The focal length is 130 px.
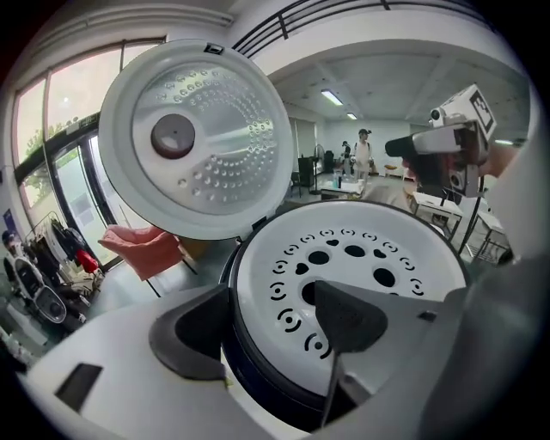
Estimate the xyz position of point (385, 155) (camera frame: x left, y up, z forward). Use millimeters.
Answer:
(-4785, 2758, 4087)

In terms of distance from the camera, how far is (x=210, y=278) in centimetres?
128.7

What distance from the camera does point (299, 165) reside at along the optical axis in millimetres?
4246

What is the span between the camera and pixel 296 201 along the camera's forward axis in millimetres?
3523

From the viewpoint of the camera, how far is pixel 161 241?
1.01 m

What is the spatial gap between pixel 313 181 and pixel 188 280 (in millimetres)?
4426

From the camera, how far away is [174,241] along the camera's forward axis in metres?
1.14

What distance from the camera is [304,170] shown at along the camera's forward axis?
4.24 meters

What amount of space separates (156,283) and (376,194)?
8.424 feet

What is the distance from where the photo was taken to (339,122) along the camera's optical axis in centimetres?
455.3

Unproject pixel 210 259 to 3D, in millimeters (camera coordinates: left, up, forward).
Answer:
(800, -492, 1554)

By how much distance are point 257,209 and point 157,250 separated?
1385 millimetres

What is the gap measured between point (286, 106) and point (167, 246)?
4951 mm

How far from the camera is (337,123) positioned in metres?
4.62

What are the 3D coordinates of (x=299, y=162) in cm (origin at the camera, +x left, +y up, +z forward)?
(-95.5, 202.8, 421.5)

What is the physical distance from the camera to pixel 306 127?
14.901ft
